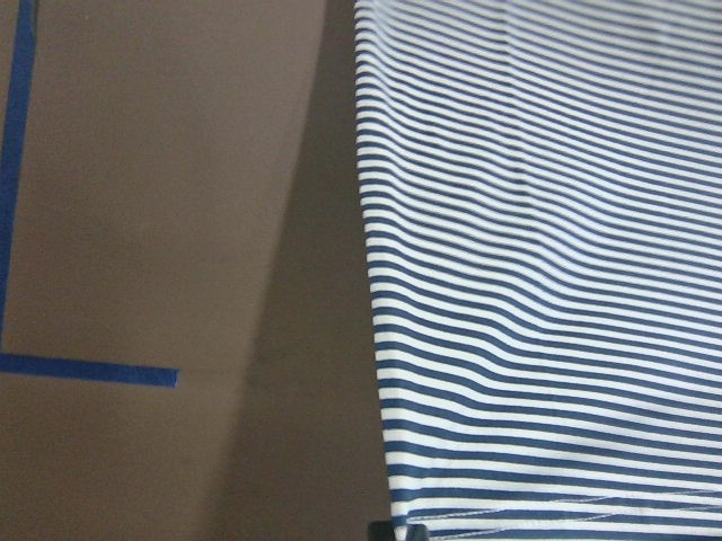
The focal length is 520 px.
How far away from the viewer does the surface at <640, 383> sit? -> 279mm
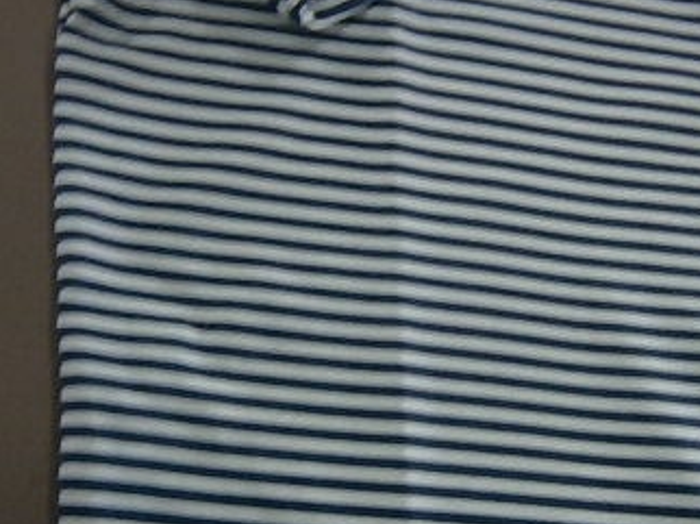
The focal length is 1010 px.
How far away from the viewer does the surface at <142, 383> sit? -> 256mm
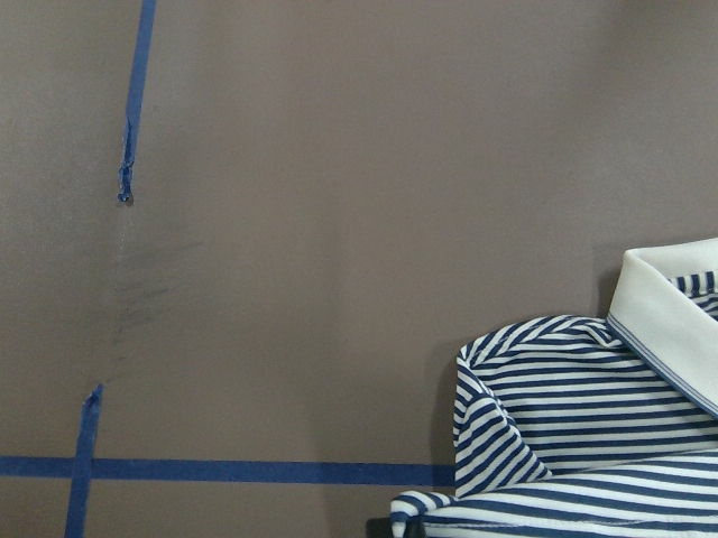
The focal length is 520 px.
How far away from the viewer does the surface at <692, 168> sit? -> 270mm
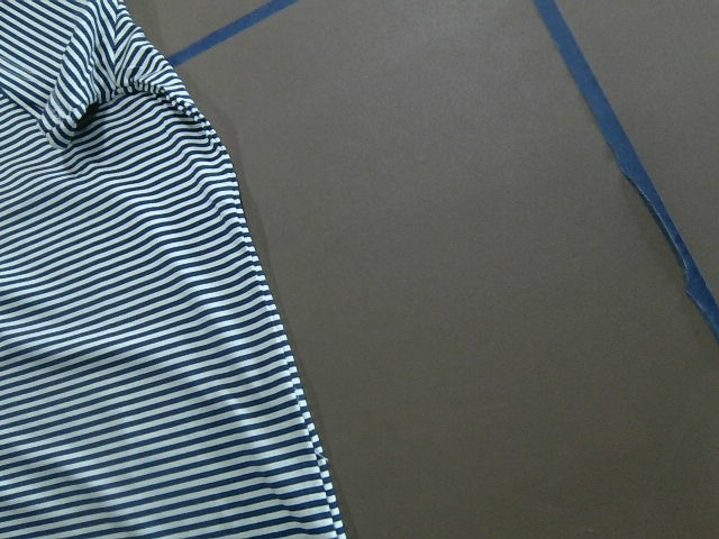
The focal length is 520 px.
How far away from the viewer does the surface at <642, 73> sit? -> 268mm
